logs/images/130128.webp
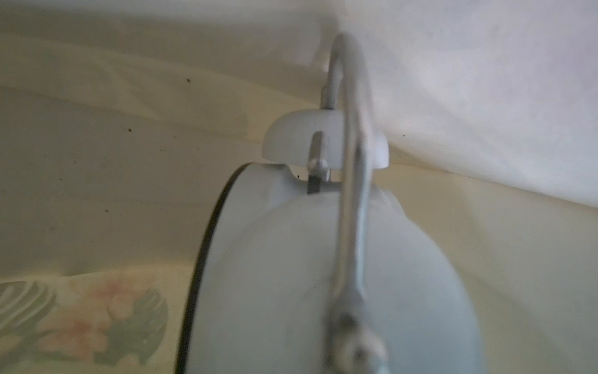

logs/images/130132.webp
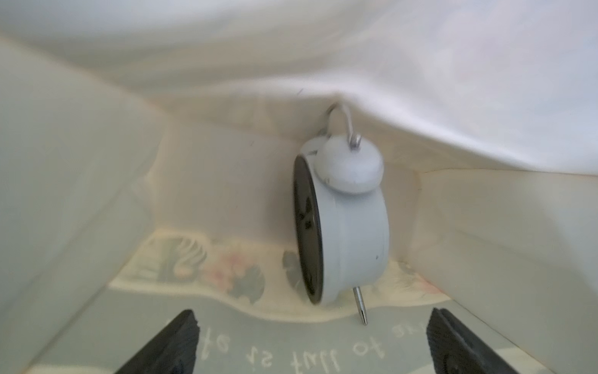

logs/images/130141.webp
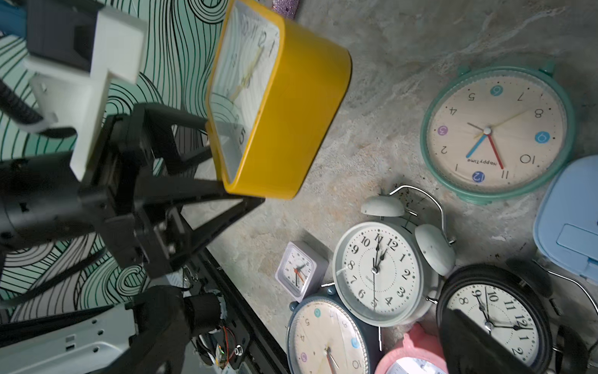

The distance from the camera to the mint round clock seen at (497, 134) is 239 millimeters.
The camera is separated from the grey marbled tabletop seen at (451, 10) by 308 millimeters.
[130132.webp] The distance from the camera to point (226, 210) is 280 millimeters.
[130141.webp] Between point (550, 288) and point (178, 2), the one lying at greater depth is point (178, 2).
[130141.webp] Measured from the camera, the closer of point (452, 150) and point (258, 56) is point (258, 56).
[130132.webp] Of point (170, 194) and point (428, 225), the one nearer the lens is point (170, 194).
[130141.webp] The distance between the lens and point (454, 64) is 297 millimeters.
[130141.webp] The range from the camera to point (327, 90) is 135 millimeters.
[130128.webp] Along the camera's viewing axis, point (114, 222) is 175 millimeters out.
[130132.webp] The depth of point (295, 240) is 296 millimeters.
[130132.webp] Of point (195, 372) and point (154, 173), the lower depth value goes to point (195, 372).
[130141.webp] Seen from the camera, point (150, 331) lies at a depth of 85 millimeters.
